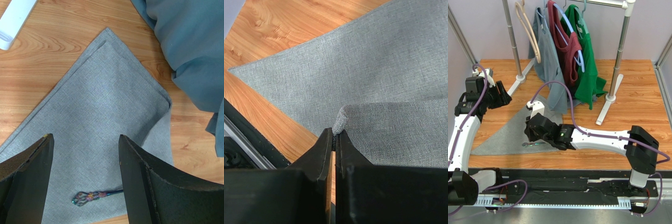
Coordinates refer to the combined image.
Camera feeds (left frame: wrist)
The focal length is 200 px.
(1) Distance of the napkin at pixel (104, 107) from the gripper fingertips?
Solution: 22.9 centimetres
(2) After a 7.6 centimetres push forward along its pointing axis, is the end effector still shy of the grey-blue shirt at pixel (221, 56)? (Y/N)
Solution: Y
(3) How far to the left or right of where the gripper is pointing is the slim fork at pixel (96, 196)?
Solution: right 1.8 centimetres
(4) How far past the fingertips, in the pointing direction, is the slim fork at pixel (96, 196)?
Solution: 4.0 centimetres
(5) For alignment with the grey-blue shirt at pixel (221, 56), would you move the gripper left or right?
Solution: right
